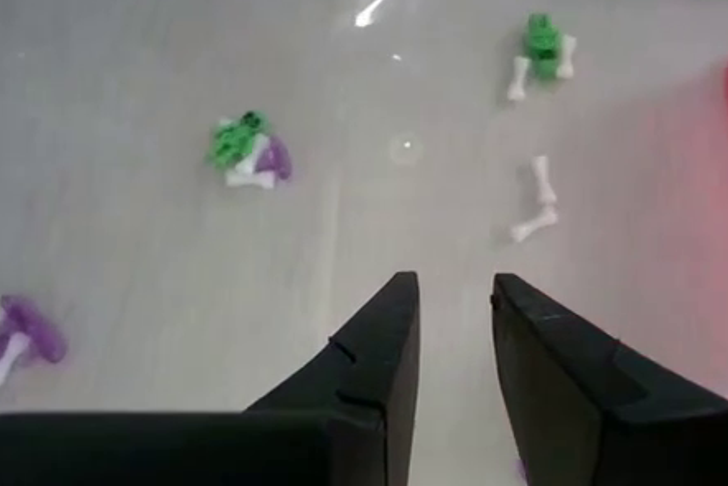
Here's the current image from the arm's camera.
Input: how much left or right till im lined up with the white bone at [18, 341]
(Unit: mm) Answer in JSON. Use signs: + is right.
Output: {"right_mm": -197}
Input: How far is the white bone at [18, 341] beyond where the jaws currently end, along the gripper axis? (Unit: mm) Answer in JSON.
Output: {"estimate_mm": 114}
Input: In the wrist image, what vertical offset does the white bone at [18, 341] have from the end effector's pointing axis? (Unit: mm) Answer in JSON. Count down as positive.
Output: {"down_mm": 87}
